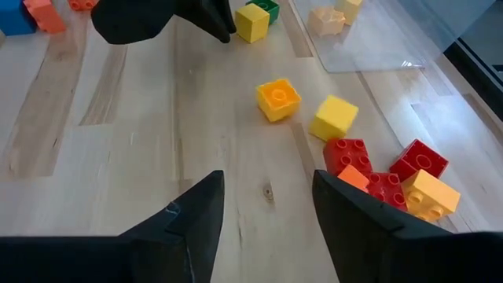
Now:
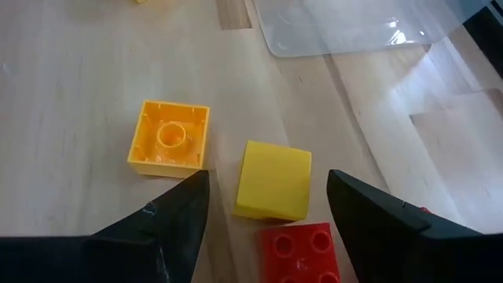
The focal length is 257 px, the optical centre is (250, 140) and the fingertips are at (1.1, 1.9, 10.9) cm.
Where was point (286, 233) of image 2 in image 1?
[341, 139]
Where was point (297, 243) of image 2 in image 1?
[347, 143]
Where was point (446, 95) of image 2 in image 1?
[435, 96]
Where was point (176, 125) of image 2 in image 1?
[281, 91]
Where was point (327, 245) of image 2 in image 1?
[362, 145]
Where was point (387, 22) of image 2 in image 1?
[395, 55]
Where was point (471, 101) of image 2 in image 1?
[452, 99]
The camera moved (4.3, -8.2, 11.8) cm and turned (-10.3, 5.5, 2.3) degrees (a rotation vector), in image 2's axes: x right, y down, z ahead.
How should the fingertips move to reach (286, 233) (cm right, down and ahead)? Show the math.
Match in image 1: (341, 139)
Lens distortion: small
With the camera's turn undone = (341, 139) rotated by (10.3, -5.5, -2.3) degrees = (314, 90)
Shift in y = 90 - 233 = -143 px
Pixels from centre = 90 - 140 = -50 px
Depth = (focal length * move down - pixels from centre * move ahead) / shift = (257 * (-8.2) - (-50) * 11.8) / (-143) = (-2107.4 - (-590)) / (-143) = -1517.4 / (-143) = 10.6 cm
Right of the camera = (x - centre x) * depth / focal length = (286 - 250) * 10.6 / 257 = 1.5 cm
Down from the camera = (y - centre y) * depth / focal length = (233 - 140) * 10.6 / 257 = 3.8 cm
From the fingertips = (right, down, depth) - fingertips = (1.5, 3.8, 10.6) - (1.1, 1.9, 10.9) = (0.4, 1.9, -0.3) cm
If I closed now, would that point be between the fingertips? maybe
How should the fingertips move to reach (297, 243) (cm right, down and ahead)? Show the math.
Match in image 1: (347, 143)
Lens distortion: small
With the camera's turn undone = (347, 143) rotated by (10.3, -5.5, -2.3) degrees = (320, 94)
Shift in y = 94 - 243 = -149 px
Pixels from centre = 94 - 140 = -46 px
Depth = (focal length * move down - pixels from centre * move ahead) / shift = (257 * (-8.2) - (-46) * 11.8) / (-149) = (-2107.4 - (-542.8)) / (-149) = -1564.6 / (-149) = 10.5 cm
Right of the camera = (x - centre x) * depth / focal length = (297 - 250) * 10.5 / 257 = 1.9 cm
Down from the camera = (y - centre y) * depth / focal length = (243 - 140) * 10.5 / 257 = 4.2 cm
From the fingertips = (right, down, depth) - fingertips = (1.9, 4.2, 10.5) - (1.1, 1.9, 10.9) = (0.8, 2.3, -0.4) cm
If I closed now, would that point be between the fingertips? no
